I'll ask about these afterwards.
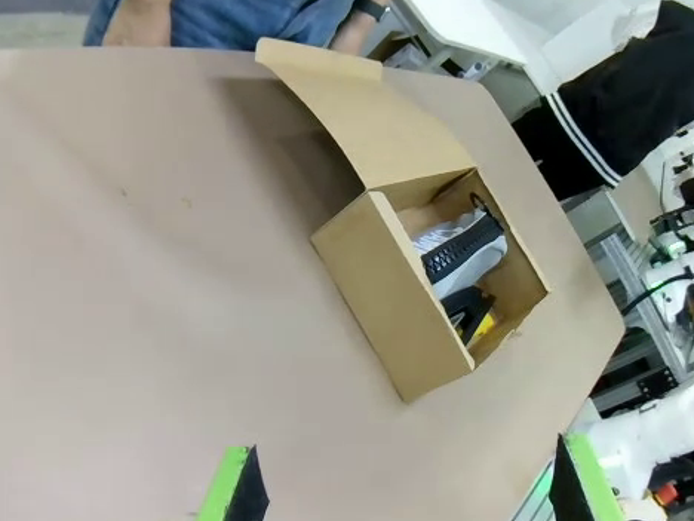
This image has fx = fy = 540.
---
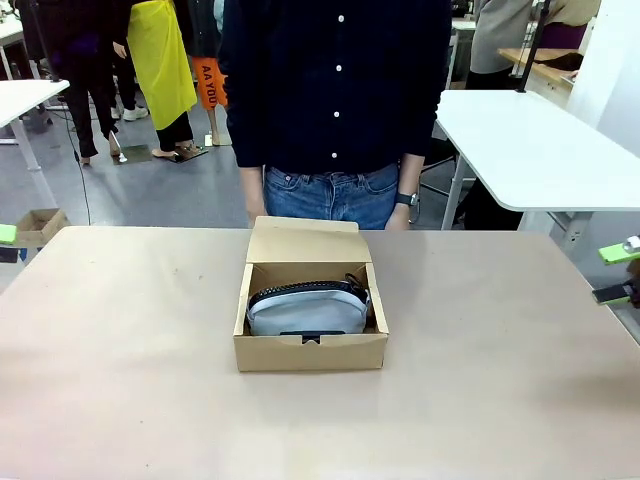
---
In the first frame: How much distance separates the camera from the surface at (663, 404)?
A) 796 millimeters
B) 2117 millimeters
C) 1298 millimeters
A
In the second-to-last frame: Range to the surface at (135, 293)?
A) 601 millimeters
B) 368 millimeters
B
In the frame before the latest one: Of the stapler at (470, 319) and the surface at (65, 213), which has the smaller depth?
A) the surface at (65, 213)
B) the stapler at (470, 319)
A
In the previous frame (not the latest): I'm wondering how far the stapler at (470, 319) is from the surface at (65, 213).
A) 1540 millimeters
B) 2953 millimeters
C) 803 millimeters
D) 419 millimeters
D
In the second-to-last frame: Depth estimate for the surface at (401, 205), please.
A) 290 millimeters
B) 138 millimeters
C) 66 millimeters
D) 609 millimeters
D
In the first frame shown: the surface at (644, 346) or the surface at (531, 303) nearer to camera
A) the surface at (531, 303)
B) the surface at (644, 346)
A
